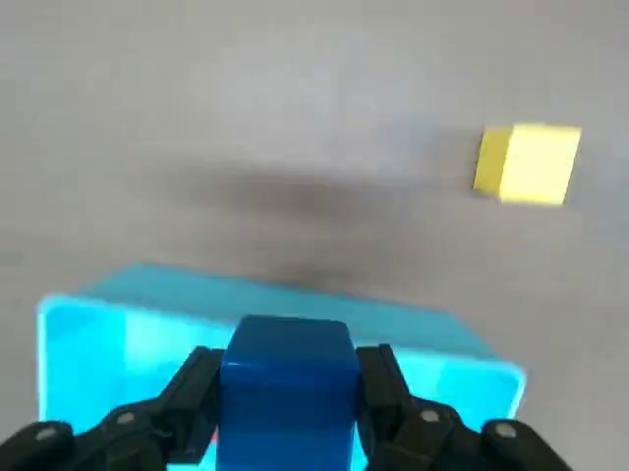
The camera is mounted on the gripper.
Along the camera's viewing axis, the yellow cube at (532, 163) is 26.8 centimetres out.
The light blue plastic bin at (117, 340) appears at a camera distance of 33.6 centimetres.
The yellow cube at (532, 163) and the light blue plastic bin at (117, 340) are 36.7 centimetres apart.
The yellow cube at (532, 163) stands 4.9 centimetres high.
